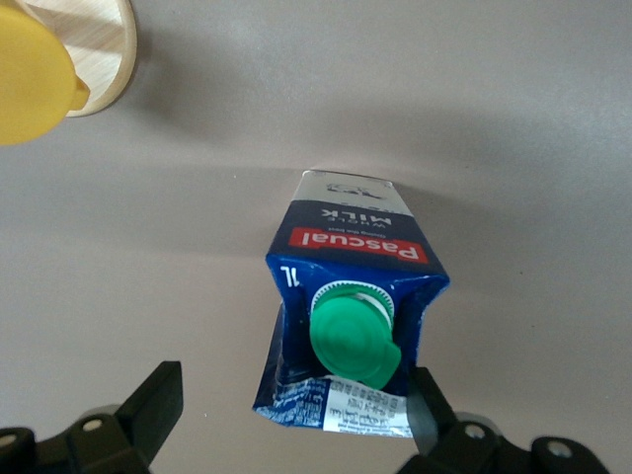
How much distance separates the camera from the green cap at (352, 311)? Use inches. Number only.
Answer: 5.2
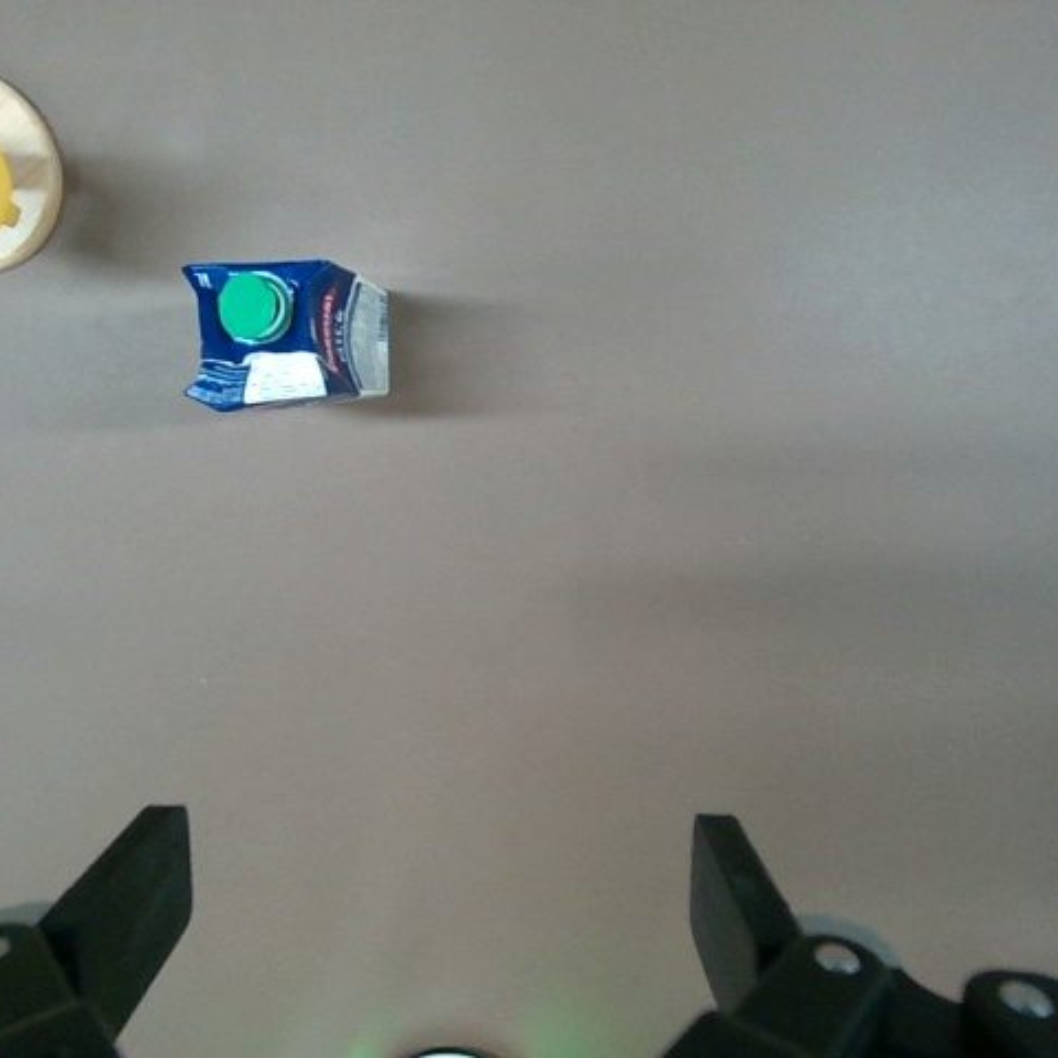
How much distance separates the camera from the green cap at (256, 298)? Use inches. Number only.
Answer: 15.5
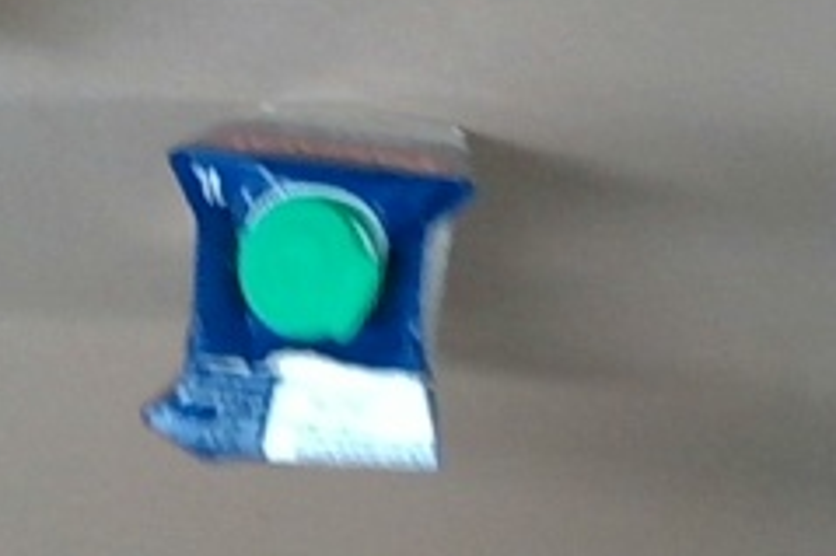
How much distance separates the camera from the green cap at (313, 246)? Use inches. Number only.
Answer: 11.8
